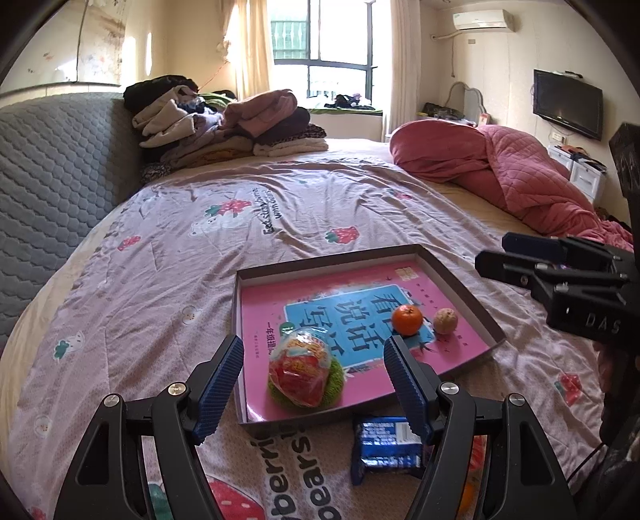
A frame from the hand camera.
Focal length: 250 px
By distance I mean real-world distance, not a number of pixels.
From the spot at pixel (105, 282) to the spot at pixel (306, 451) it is 457 millimetres.
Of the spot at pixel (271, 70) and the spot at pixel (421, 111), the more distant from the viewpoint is the spot at pixel (421, 111).
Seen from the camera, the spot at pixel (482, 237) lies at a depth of 460 millimetres.
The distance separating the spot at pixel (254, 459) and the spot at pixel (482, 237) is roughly 574 millimetres.
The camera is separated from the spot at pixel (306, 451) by 179 millimetres.
